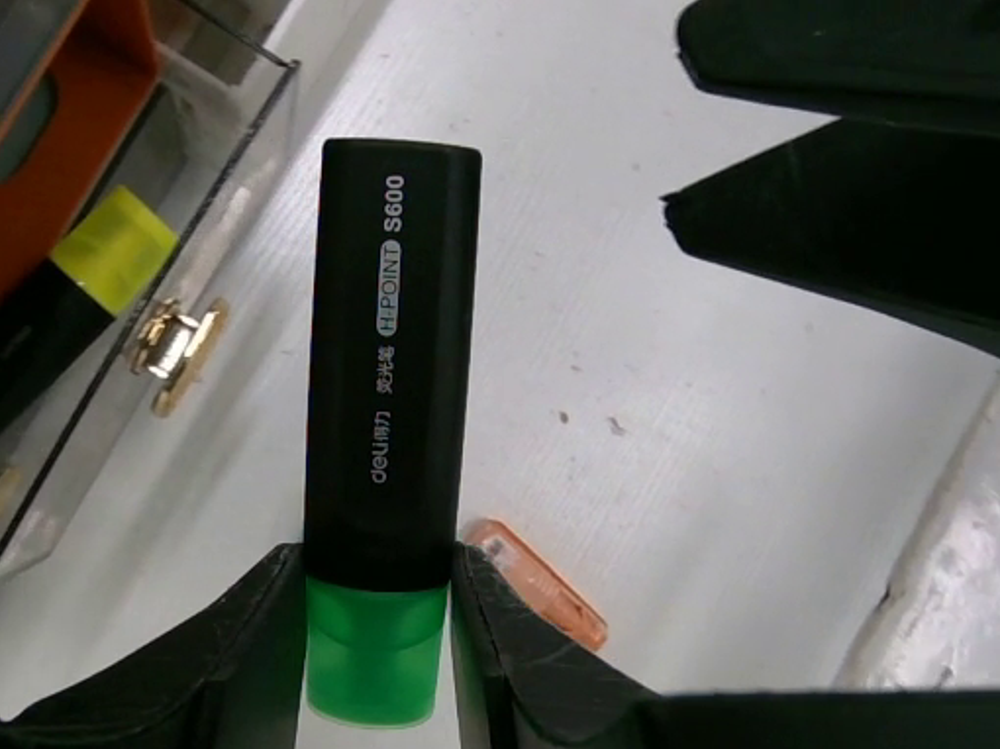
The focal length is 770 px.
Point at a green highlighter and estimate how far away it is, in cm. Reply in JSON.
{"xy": [397, 220], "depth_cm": 11.2}
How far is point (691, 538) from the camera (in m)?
0.386
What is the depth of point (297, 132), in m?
0.344
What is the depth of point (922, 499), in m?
0.411
